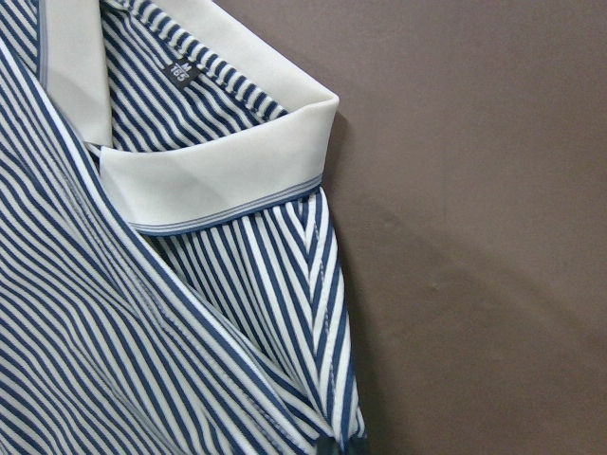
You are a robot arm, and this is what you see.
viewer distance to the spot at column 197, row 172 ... 8.6 in
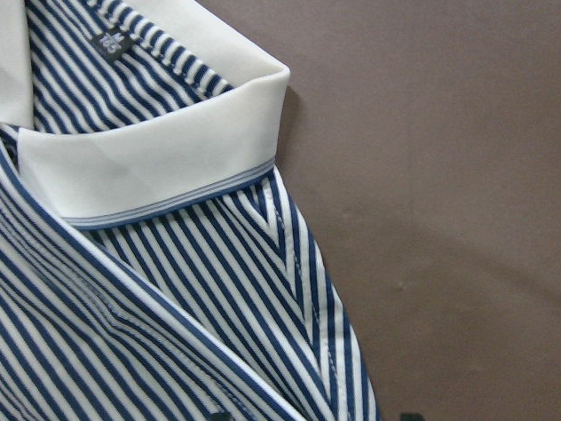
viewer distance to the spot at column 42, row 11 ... 7.7 in
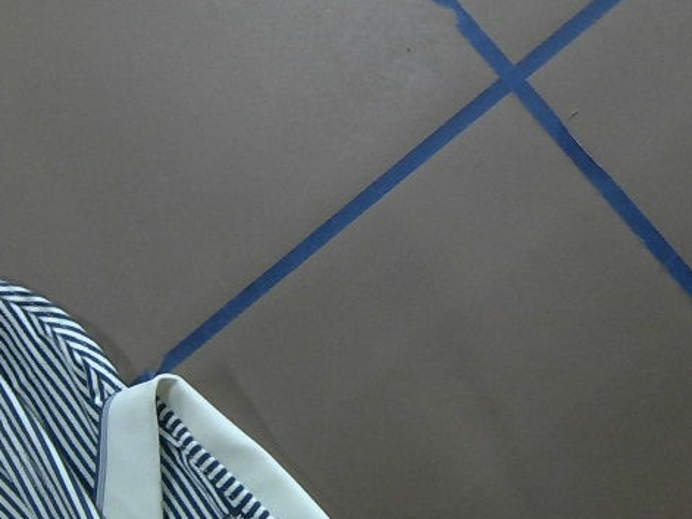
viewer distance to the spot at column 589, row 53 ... 14.6 in
